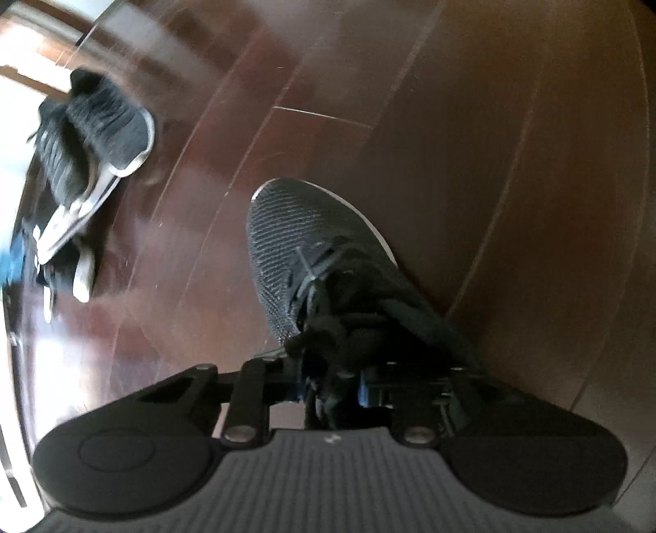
The estimated depth of pixel (568, 353) from the camera is 17.2 centimeters.
The distance of pixel (309, 158) from pixel (149, 238) is about 24.3 centimeters.
The range from the camera to pixel (197, 258) is 31.2 centimeters.
Of pixel (547, 244) and pixel (164, 199), nearest the camera position is pixel (547, 244).
